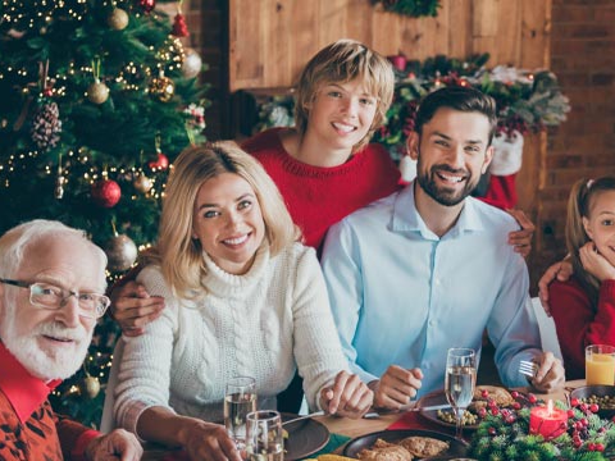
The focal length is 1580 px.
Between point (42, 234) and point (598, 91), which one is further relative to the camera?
point (598, 91)

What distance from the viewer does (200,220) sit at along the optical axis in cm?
325

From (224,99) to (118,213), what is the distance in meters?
1.60

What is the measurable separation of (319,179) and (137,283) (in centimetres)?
84

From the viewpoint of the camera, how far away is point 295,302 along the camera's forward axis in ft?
11.1

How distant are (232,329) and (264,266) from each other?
146 millimetres

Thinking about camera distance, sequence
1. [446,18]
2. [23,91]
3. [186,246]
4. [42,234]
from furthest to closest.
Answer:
[446,18], [23,91], [186,246], [42,234]

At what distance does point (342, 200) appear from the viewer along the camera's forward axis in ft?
13.2

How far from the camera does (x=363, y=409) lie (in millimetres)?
3098

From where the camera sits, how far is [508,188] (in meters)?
5.40

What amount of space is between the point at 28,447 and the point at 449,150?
52.0 inches

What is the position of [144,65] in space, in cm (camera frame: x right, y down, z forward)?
(-43, -44, 433)

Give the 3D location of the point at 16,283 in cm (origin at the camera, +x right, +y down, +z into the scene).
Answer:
(-47, 9, 269)

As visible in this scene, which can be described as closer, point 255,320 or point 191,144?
point 255,320

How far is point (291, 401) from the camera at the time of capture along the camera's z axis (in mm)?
3523

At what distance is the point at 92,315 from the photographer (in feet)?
9.01

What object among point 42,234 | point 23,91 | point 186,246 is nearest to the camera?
point 42,234

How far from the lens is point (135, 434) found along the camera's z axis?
2976mm

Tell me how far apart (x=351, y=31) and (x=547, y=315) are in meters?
2.46

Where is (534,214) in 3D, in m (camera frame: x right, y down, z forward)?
(0.93, -0.07, 6.48)

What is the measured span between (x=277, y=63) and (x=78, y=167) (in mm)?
1727

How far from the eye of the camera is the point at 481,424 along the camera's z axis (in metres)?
2.84

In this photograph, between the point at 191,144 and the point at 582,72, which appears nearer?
the point at 191,144
